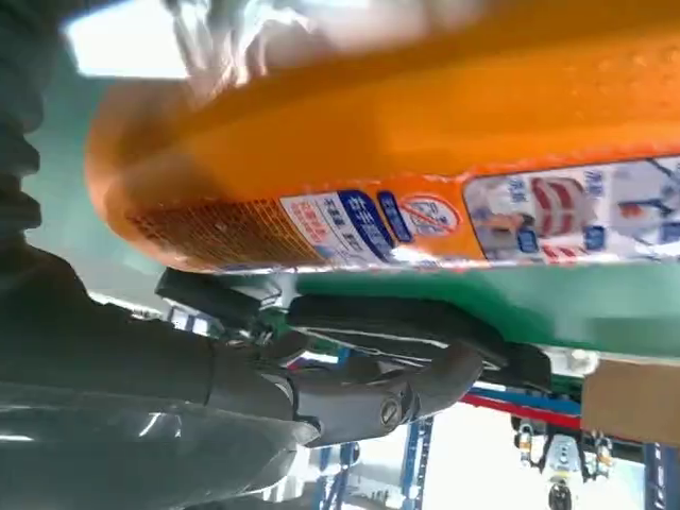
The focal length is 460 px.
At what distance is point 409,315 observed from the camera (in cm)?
52.4

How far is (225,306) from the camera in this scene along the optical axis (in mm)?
599

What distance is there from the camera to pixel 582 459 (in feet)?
11.27

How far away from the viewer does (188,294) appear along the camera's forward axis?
0.58m

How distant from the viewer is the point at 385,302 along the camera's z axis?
0.55 metres

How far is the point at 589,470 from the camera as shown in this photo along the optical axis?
11.267ft
